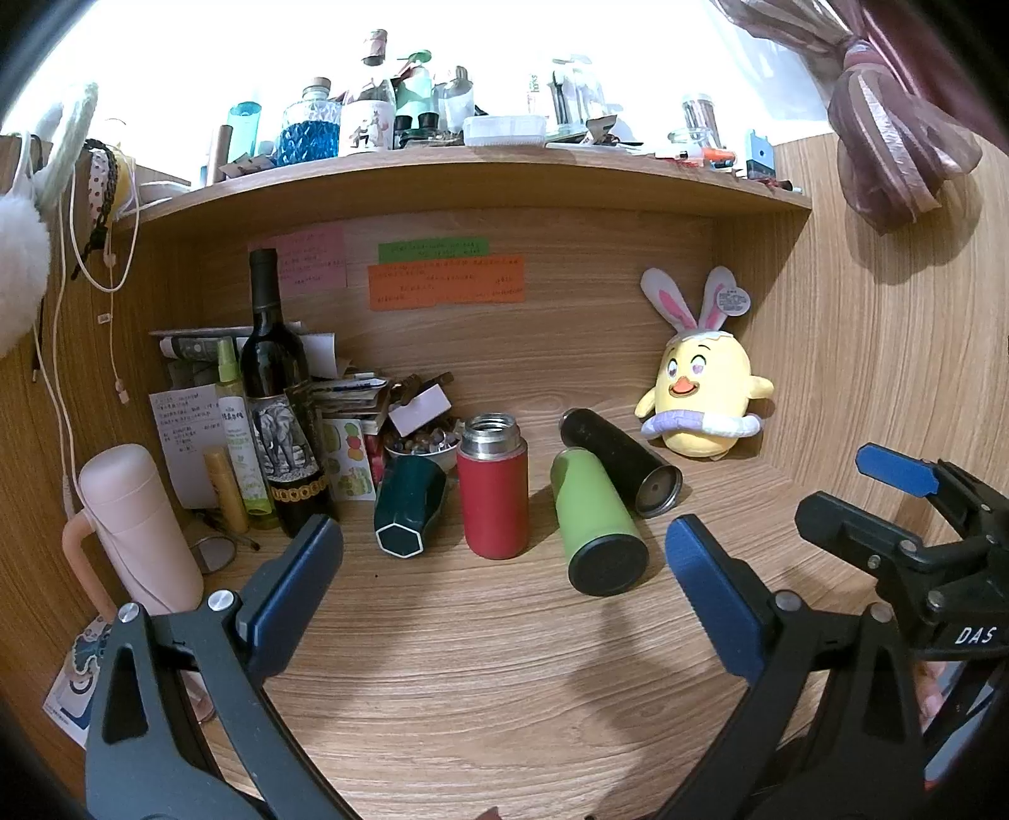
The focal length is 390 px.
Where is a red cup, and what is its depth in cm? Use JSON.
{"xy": [492, 488], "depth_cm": 31.7}
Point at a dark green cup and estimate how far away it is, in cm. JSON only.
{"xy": [407, 508], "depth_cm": 33.9}
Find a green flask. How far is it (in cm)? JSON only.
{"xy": [596, 523], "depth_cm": 29.0}
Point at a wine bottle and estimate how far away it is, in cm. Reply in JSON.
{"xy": [277, 403], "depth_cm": 31.4}
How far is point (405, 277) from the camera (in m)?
0.485
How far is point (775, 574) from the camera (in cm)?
27.5
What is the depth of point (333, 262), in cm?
45.9
